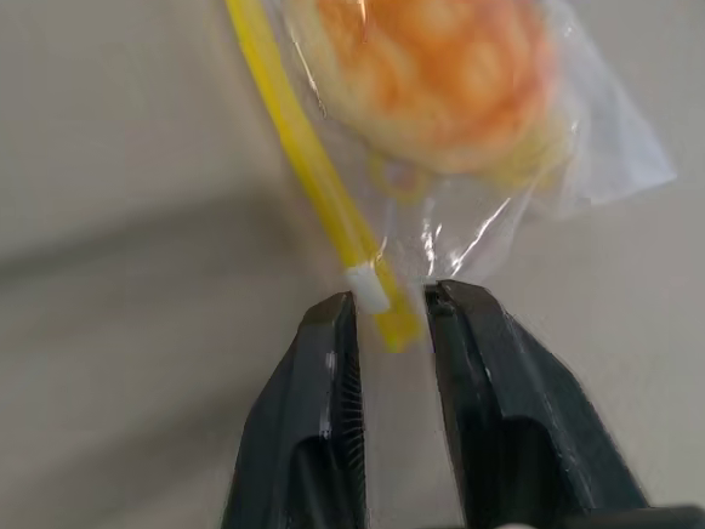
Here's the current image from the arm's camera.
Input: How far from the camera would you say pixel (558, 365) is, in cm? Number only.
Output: 6.9
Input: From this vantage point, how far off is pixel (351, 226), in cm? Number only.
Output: 10.5
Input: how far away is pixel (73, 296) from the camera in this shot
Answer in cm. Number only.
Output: 8.8
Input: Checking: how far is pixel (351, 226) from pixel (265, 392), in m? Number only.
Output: 0.045
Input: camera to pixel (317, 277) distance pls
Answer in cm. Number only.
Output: 11.0
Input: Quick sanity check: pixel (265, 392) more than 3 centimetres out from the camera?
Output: Yes.
